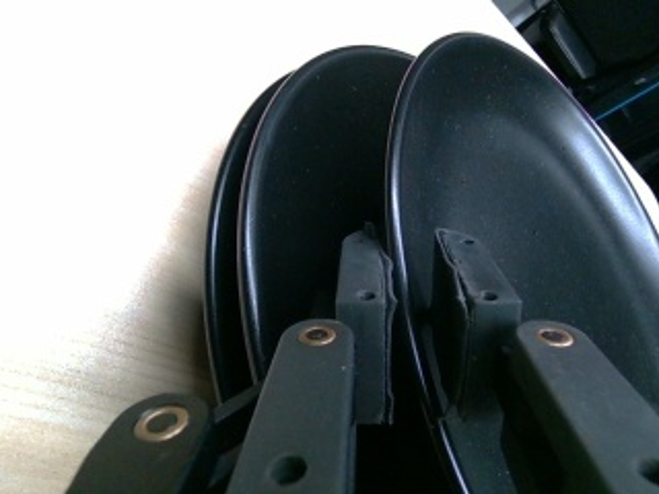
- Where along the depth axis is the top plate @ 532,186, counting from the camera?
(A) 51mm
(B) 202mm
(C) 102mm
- (B)
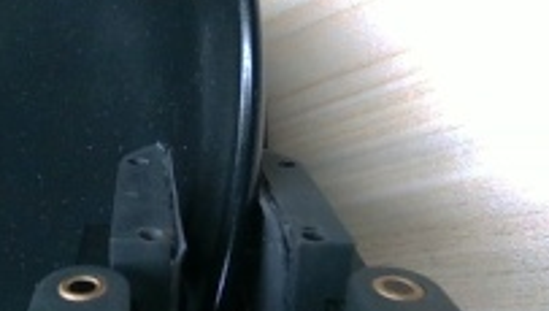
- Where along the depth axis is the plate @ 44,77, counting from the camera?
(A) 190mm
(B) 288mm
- (A)
